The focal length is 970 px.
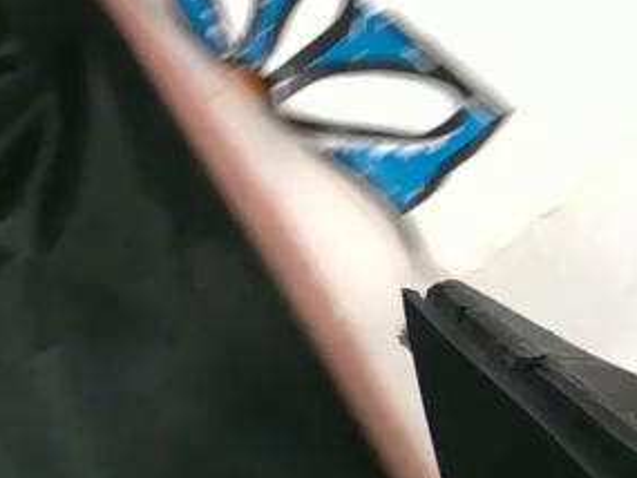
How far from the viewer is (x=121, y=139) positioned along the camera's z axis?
37.8 cm

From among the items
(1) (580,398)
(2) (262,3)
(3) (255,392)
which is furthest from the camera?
(2) (262,3)

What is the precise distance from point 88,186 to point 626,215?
245 millimetres

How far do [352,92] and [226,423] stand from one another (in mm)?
156

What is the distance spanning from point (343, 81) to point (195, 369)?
0.145 meters

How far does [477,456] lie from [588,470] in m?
0.034

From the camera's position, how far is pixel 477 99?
45.2 cm

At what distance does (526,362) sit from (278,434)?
0.890 feet

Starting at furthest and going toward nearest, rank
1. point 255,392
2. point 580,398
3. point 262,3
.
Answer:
point 262,3 → point 255,392 → point 580,398

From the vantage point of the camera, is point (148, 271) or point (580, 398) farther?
point (148, 271)

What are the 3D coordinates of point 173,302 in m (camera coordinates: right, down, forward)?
(-0.059, 0.025, 0.384)

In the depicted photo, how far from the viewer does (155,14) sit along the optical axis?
1.453 feet

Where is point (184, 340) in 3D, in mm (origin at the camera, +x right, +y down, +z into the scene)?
(-54, 40, 384)

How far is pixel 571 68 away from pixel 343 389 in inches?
8.48

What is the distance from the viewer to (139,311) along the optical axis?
0.390 m

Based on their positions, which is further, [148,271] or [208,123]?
[148,271]

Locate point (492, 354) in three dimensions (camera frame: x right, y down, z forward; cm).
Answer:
(2.0, 1.4, 12.1)

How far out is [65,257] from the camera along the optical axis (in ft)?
1.308

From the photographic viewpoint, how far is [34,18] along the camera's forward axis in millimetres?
378

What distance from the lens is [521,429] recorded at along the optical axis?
0.112 meters

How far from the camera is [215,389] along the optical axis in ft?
1.250

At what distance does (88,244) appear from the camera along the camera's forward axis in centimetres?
39.6

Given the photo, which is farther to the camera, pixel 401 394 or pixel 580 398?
pixel 401 394
